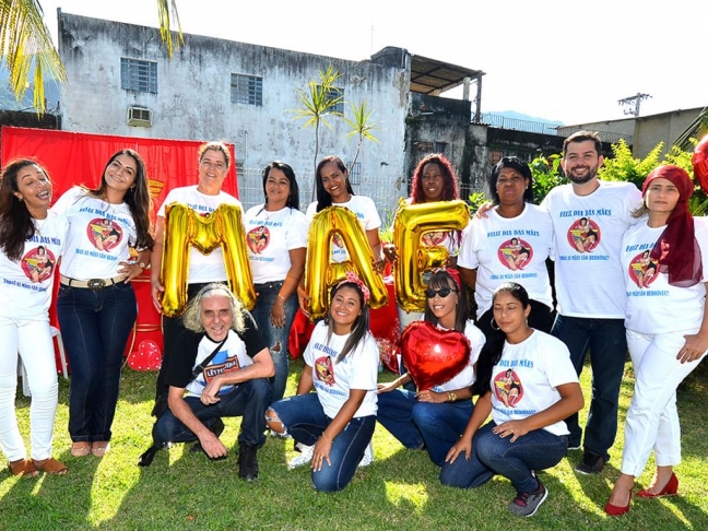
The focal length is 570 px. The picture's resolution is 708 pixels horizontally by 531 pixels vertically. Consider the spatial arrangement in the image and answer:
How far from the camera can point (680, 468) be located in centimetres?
355

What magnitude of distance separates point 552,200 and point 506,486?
1.72 metres

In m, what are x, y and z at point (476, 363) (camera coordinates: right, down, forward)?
(0.69, 0.55, 3.22)

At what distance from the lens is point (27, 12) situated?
3.47 metres

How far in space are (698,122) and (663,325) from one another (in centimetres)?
644

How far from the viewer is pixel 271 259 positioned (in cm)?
372

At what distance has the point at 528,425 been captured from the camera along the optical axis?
2.91 m

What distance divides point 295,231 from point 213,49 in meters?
15.0

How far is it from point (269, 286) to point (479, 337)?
138 centimetres

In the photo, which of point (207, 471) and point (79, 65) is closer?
point (207, 471)

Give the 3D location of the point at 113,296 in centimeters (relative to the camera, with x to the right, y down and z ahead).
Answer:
(-147, 19, 341)

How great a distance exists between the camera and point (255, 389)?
3.30m

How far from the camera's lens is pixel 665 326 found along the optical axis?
289cm

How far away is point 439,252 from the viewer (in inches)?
148

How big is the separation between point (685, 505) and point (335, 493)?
73.6 inches

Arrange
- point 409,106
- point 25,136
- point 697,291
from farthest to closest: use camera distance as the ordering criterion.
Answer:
point 409,106
point 25,136
point 697,291

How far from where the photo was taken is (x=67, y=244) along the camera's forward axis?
131 inches

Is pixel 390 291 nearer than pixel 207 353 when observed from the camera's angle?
No

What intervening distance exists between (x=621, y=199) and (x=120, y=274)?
3.00 m

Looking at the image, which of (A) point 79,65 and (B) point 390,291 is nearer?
(B) point 390,291

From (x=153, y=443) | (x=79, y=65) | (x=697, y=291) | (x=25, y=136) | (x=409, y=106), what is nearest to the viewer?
(x=697, y=291)

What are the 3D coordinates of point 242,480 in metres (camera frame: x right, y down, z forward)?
(-0.63, 1.21, 3.18)

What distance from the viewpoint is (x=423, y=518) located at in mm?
2845
